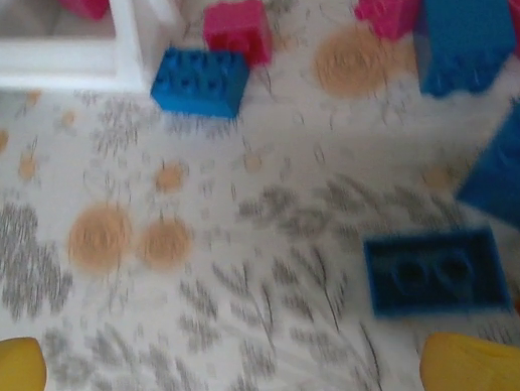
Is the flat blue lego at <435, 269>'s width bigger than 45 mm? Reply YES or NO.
NO
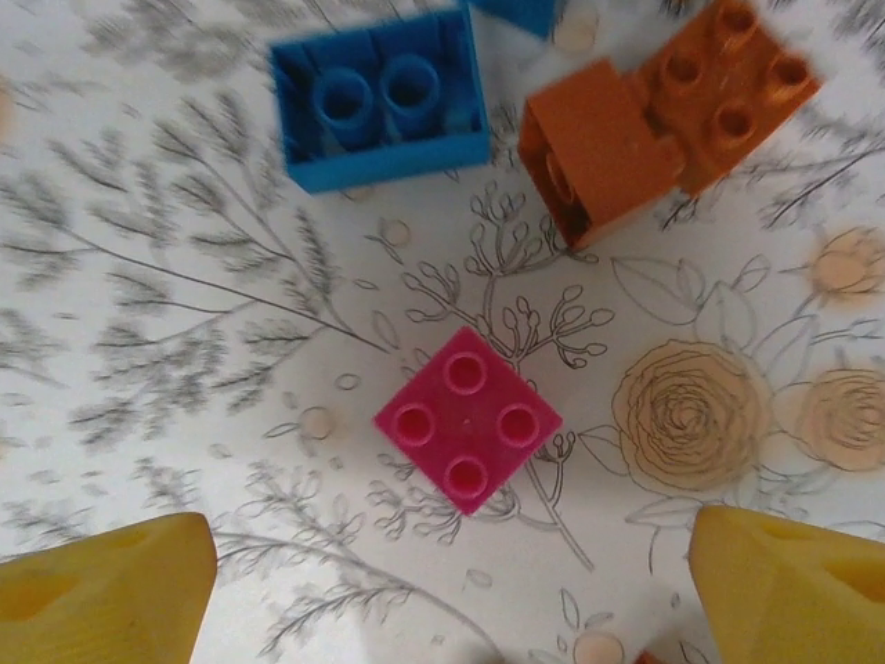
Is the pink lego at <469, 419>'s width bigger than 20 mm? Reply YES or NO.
YES
